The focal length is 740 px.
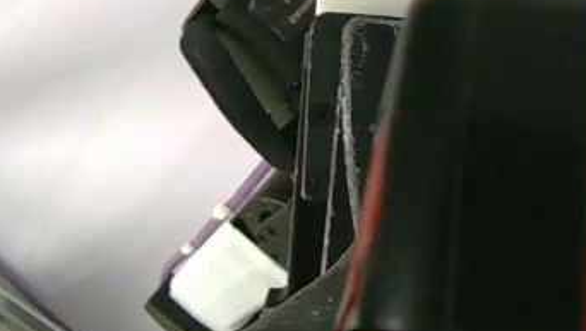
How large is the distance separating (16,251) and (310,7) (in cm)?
75.5

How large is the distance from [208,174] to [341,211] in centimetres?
71.5

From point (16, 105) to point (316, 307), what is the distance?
88.6 cm

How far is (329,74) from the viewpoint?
19.7 cm

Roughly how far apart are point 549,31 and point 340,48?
13.7 cm

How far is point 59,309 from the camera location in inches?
36.74

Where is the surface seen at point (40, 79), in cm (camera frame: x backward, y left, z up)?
(-91.5, 27.9, 9.9)

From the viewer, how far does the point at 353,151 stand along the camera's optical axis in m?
0.18

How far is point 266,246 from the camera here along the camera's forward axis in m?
0.34

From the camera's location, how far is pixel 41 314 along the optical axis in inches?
35.95

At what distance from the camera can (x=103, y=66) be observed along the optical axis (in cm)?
90.2

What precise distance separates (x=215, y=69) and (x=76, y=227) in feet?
2.23

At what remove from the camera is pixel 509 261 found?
5.3 centimetres

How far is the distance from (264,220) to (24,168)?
657mm

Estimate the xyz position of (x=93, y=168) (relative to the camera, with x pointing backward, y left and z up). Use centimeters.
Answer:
(-91.4, 22.1, -0.3)

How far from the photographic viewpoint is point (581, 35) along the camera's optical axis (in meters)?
0.06

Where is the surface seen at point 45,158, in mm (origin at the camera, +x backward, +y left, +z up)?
(-922, 274, 9)

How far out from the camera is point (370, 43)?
0.600 feet
